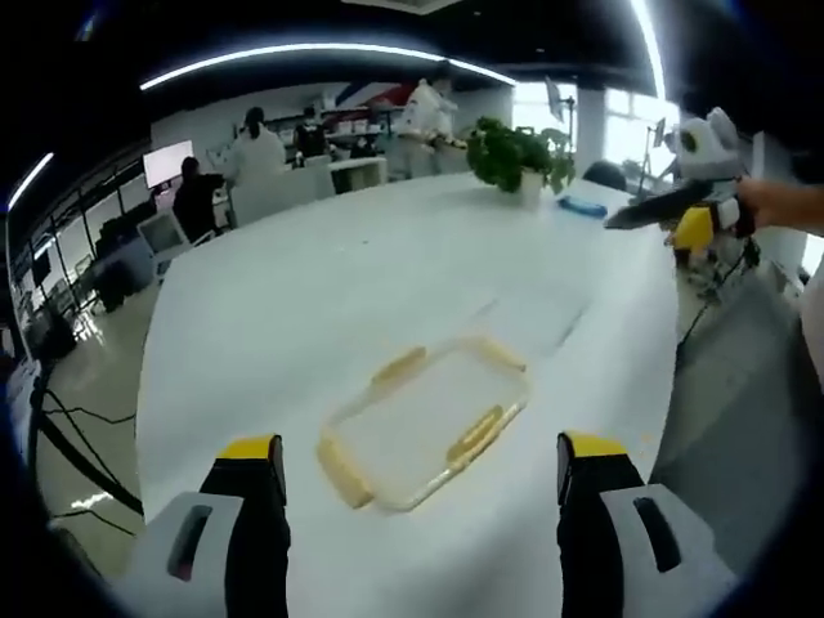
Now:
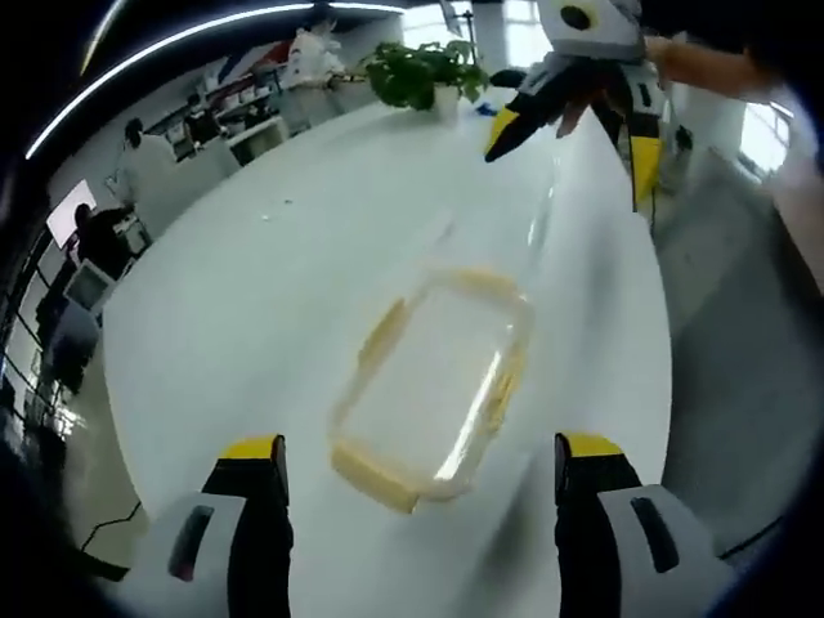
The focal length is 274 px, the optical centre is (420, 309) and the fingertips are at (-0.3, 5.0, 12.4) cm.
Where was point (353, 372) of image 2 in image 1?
[363, 391]
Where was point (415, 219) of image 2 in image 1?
[466, 289]
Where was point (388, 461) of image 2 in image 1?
[359, 462]
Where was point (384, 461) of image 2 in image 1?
[356, 461]
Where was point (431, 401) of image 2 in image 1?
[416, 431]
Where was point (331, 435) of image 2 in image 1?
[323, 431]
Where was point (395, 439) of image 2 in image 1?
[374, 449]
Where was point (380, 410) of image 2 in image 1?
[372, 424]
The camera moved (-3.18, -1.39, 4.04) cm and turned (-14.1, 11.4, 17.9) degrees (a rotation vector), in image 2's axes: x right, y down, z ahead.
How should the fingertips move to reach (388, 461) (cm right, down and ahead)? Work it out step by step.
Match in image 1: (359, 462)
Lens distortion: too large to triangulate
Depth ≈ 16.4 cm
Right of the camera ≈ -2.2 cm
Down from the camera ≈ 10.2 cm
From the fingertips = (right, down, depth) − fingertips = (-2.2, 10.2, 16.4) − (-0.3, 5.0, 12.4) = (-1.9, 5.2, 4.0) cm
Between the fingers? no
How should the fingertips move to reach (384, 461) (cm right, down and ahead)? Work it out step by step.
Match in image 1: (356, 461)
Lens distortion: too large to triangulate
Depth ≈ 16.4 cm
Right of the camera ≈ -2.4 cm
Down from the camera ≈ 10.3 cm
From the fingertips = (right, down, depth) − fingertips = (-2.4, 10.3, 16.4) − (-0.3, 5.0, 12.4) = (-2.1, 5.3, 4.0) cm
Between the fingers? no
